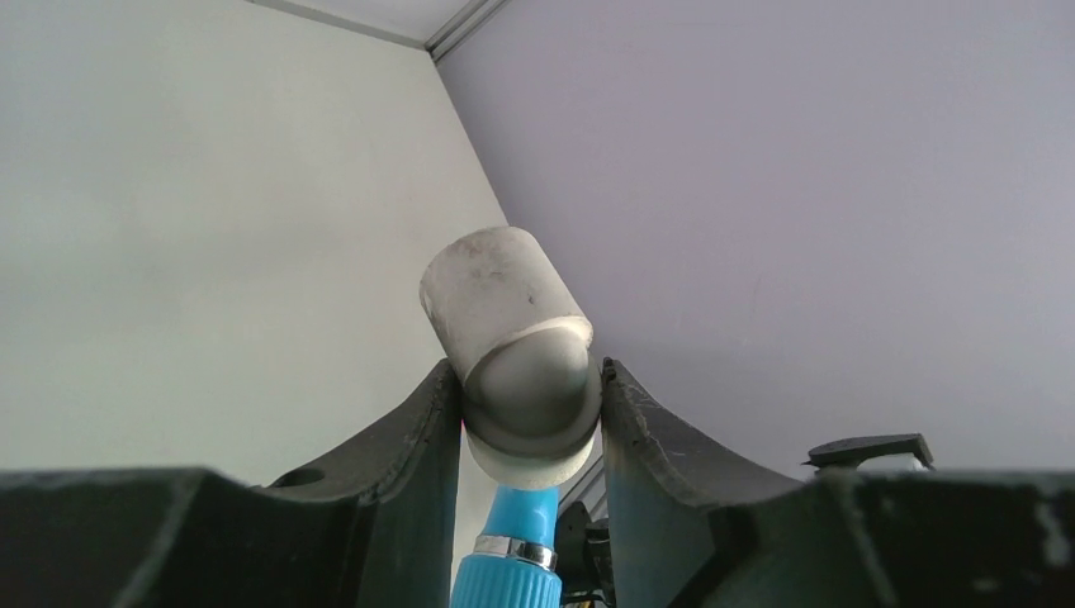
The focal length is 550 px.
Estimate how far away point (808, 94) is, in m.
0.703
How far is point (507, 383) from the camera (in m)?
0.127
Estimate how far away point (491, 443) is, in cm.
13.2
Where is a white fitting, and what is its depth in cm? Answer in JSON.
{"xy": [512, 328], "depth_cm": 12.6}
